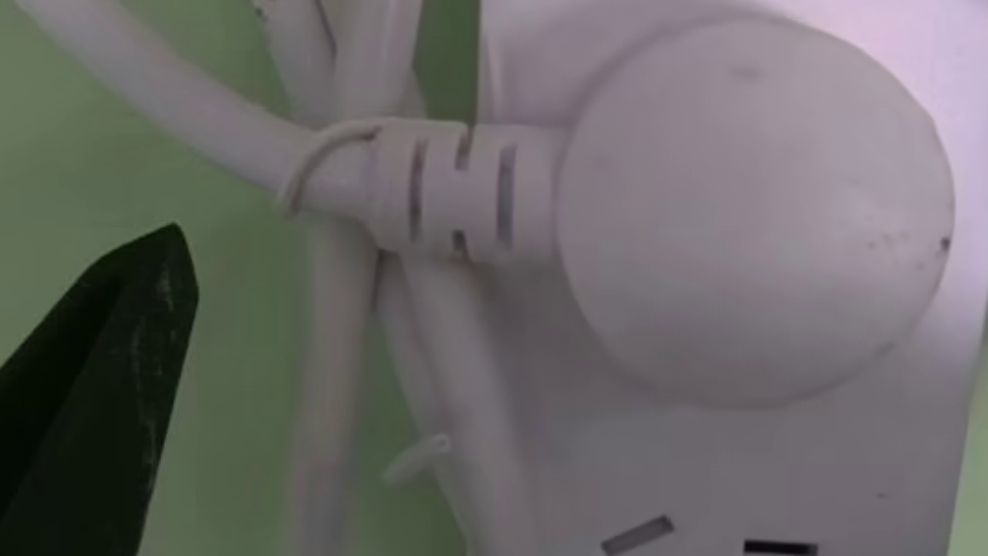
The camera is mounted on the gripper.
Is the plugged-in round plug too wide to go between the gripper's fingers at their full opening of 5 cm? Return a boolean.
Answer:
False
With the wrist camera held in place, toward which side should the plugged-in round plug be moved to centre it horizontally in the image?
Answer:
Left
